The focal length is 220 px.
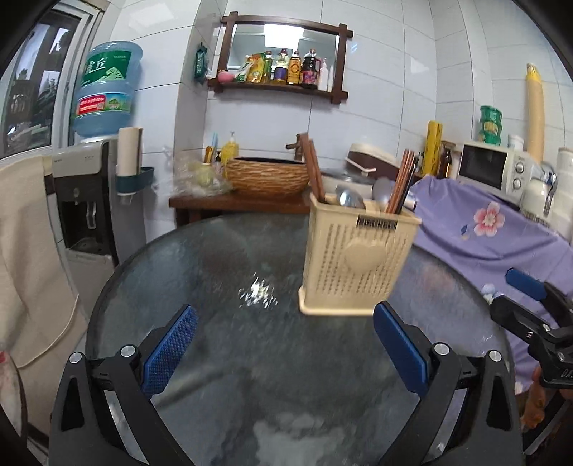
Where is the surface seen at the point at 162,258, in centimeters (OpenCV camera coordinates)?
(-24.5, 3.4, 38.7)

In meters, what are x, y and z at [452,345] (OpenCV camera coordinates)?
(0.256, 0.160, 0.238)

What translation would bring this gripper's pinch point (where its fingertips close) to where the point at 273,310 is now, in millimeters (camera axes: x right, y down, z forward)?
(-19, 64, 172)

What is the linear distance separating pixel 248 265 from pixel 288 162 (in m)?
0.816

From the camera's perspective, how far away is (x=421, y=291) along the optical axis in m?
0.372

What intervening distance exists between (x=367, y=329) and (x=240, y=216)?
0.500 meters

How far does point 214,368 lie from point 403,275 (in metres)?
0.409

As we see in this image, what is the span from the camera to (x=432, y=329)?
0.896 feet

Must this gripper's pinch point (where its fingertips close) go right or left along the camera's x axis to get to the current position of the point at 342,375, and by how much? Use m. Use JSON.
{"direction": "right", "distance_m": 0.063}

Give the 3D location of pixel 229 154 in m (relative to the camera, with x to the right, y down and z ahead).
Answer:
(-0.303, -0.461, 1.081)

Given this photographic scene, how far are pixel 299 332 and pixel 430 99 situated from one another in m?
1.675

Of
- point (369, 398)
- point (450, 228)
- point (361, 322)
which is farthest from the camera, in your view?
point (450, 228)

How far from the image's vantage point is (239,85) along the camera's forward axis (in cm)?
94.2

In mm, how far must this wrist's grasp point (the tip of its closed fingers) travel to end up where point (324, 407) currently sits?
141

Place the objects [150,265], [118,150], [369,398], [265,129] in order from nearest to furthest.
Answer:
[369,398], [150,265], [118,150], [265,129]

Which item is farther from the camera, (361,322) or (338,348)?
(361,322)

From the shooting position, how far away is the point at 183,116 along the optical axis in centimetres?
76.8

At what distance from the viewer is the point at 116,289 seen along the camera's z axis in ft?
0.903

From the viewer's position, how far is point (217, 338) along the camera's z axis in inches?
9.45

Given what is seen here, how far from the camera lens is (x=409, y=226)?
0.797 feet

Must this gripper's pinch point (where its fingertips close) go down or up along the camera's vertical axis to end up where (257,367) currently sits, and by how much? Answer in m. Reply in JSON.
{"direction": "down", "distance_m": 0.103}

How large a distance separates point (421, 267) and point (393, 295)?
180 millimetres

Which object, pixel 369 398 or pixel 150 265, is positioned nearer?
pixel 369 398

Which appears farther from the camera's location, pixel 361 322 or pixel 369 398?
pixel 361 322

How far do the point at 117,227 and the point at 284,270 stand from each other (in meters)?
0.680

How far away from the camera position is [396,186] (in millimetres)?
294

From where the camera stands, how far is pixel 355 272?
27.1 centimetres
